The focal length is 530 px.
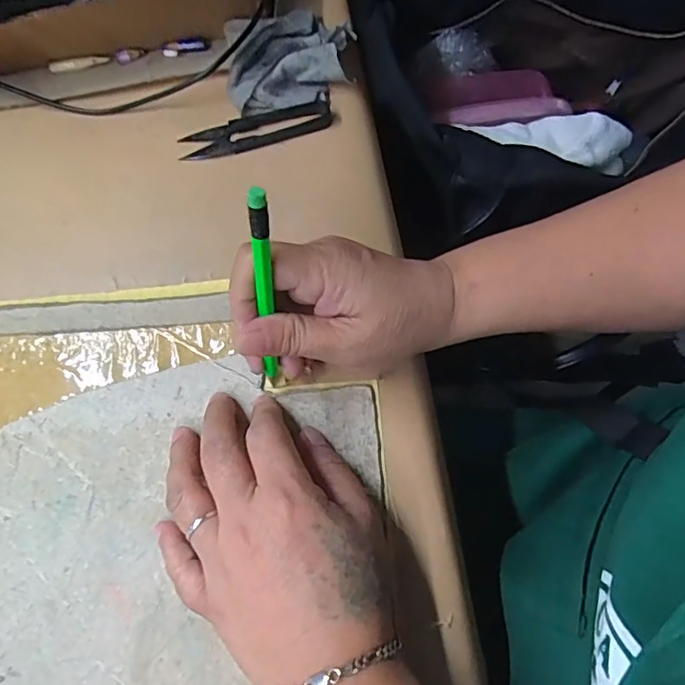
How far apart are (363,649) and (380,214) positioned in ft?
0.769

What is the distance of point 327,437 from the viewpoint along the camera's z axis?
0.269 m

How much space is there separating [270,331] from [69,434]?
0.423ft

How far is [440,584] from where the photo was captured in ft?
0.803

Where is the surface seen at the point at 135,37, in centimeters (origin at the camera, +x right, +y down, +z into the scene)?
(-14.1, -20.8, 36.3)

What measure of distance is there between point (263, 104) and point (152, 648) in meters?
0.310

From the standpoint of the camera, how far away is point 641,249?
0.247m

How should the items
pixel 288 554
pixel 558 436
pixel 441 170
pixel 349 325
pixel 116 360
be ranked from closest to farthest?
pixel 288 554, pixel 349 325, pixel 116 360, pixel 558 436, pixel 441 170

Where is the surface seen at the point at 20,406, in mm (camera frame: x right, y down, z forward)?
(-170, 34, 280)

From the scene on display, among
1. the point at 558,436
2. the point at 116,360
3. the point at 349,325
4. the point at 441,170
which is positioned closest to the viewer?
the point at 349,325

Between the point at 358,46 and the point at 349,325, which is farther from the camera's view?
the point at 358,46

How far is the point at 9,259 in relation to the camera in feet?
1.050

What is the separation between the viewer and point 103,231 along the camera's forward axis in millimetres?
325

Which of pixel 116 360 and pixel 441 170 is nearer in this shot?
pixel 116 360

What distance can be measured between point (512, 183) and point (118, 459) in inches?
11.91

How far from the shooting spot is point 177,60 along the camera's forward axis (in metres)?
0.367

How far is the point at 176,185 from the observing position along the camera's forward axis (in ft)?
1.094

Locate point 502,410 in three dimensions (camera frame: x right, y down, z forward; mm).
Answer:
(122, 52, 405)

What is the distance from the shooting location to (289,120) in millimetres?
340

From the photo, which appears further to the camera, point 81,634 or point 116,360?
point 116,360

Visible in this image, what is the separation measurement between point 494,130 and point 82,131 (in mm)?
295

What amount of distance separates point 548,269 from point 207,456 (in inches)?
7.05

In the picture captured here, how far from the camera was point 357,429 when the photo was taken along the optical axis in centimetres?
27.0
